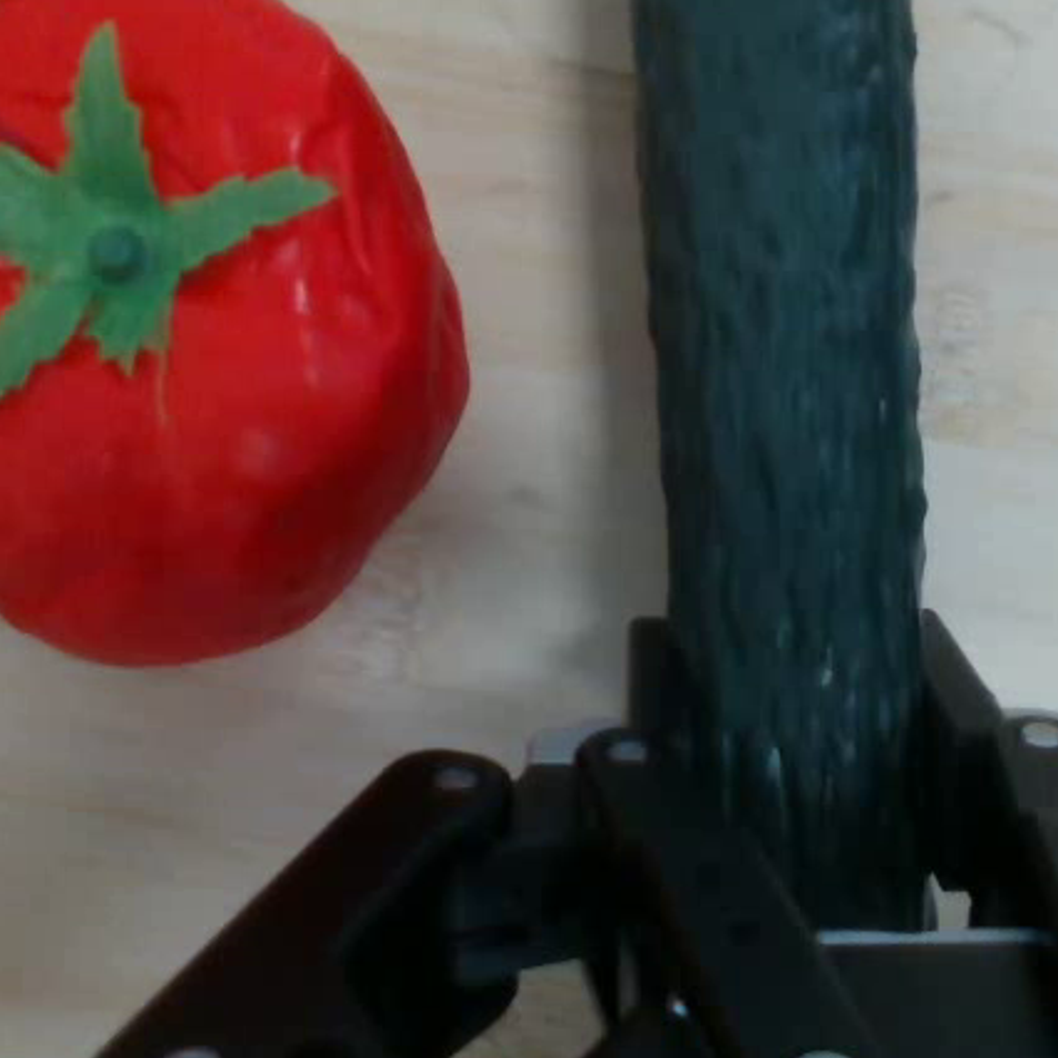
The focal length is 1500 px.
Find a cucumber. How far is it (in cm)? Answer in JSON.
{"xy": [776, 43], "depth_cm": 17.3}
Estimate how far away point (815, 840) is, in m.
0.165
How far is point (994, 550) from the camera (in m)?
0.222
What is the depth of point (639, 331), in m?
0.226
